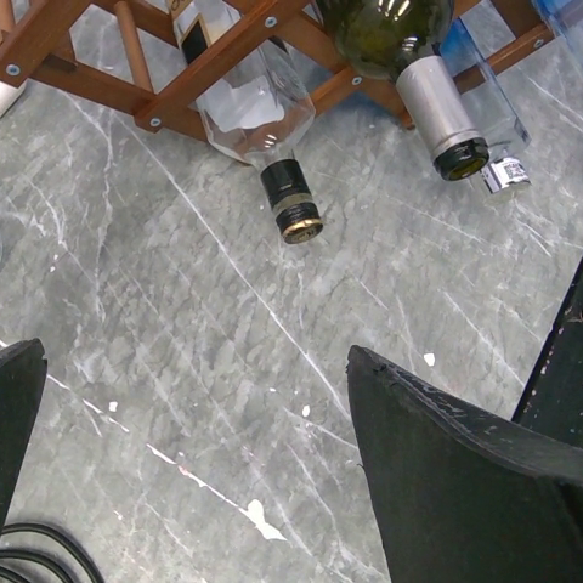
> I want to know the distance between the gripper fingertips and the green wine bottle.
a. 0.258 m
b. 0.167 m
a.
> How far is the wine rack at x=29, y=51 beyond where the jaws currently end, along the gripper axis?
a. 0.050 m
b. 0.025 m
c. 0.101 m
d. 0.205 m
d.
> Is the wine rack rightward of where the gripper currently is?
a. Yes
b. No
b.
